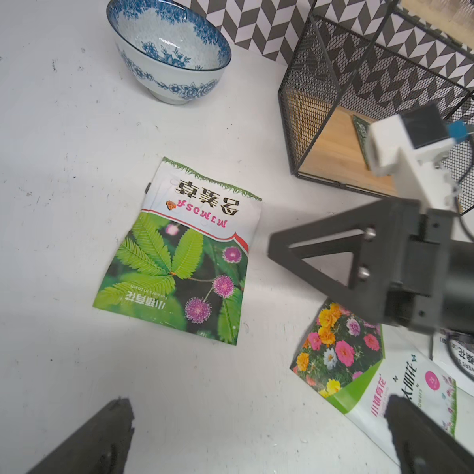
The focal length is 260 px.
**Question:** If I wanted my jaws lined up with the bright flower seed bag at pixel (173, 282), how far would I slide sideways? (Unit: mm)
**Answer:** Around 52 mm to the left.

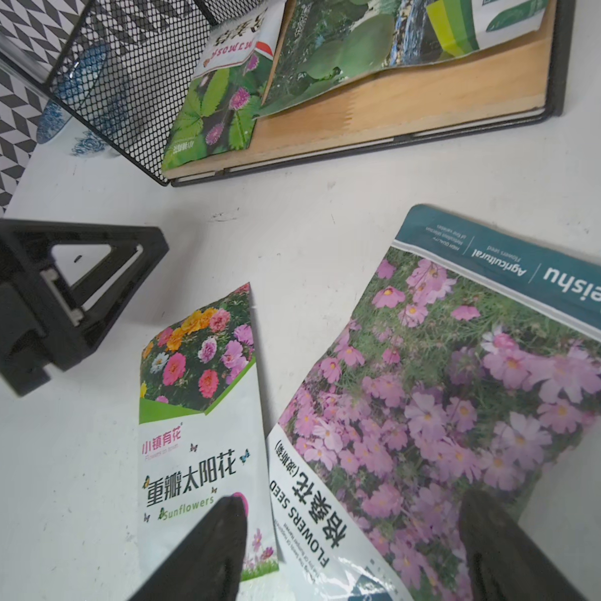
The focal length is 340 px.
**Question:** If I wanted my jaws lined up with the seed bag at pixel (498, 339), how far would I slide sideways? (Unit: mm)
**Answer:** Around 65 mm to the right.

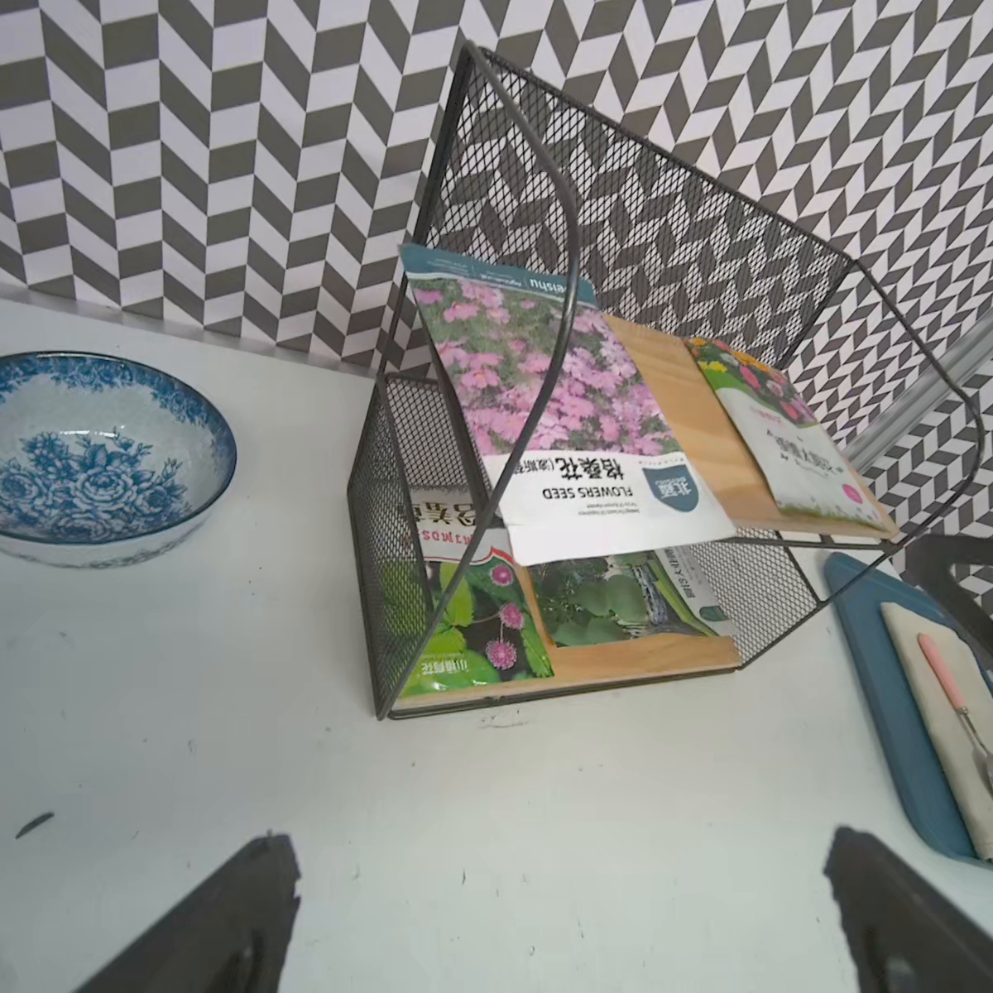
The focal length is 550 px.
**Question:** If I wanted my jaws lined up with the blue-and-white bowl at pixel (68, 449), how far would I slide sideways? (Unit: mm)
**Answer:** Around 241 mm to the left.

